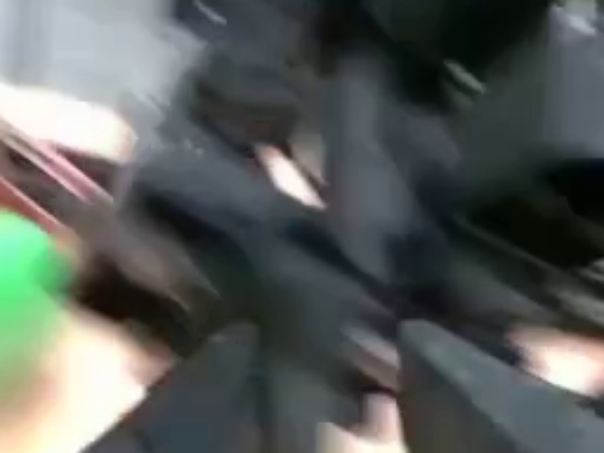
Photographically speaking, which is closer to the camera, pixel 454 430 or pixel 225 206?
pixel 454 430

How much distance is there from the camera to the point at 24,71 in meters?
1.09

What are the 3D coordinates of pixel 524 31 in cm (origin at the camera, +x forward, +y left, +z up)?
(21.0, -6.0, 5.3)

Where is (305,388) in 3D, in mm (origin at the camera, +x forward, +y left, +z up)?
(151, 0, -32)

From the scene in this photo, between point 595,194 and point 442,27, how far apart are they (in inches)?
2.66

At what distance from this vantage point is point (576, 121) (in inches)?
6.35

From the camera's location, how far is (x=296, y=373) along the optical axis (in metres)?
0.15

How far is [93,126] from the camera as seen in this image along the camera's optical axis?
63.0cm

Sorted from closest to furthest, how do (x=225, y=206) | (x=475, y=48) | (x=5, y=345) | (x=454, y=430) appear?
(x=454, y=430), (x=225, y=206), (x=475, y=48), (x=5, y=345)

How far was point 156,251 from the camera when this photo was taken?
0.529ft

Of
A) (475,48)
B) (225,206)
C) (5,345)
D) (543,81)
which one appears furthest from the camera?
(5,345)

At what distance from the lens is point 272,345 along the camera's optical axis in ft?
0.50

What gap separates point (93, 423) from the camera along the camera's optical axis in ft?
1.28

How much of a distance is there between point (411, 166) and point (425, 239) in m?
0.02

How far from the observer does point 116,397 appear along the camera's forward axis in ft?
1.34

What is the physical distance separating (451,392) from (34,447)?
334 millimetres

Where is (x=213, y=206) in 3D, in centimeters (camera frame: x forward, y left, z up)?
(15.3, 1.8, 0.4)

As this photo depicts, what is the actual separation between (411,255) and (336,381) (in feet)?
0.14

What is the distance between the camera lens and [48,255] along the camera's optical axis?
0.38m

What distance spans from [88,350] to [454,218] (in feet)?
0.98

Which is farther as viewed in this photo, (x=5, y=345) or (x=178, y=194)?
(x=5, y=345)

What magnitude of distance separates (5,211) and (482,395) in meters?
0.38

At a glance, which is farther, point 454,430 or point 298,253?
point 298,253
